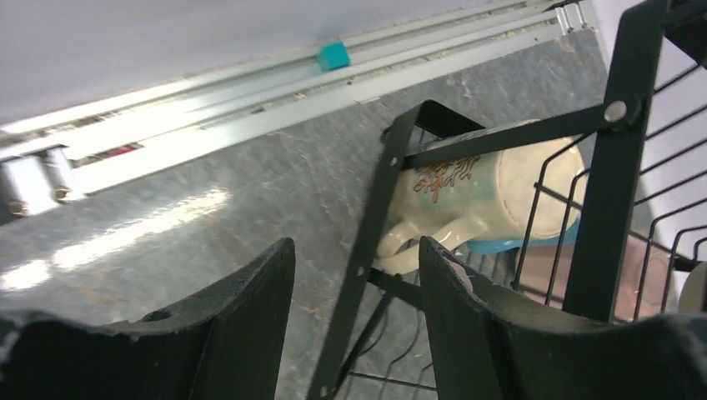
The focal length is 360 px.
Taking depth into account, the point at [50, 251] and the point at [428, 187] are 28.6 cm apart.
The point at [493, 234] appears at a camera distance of 23.6 cm.
In this image, the depth of the point at [50, 251] is roughly 26.7 cm.
Measured from the camera, the point at [412, 22] is 40.4 cm away.
The estimated depth of the point at [428, 187] from the camera is 26.6 cm.
The point at [313, 359] sits 33.1 cm from the camera.
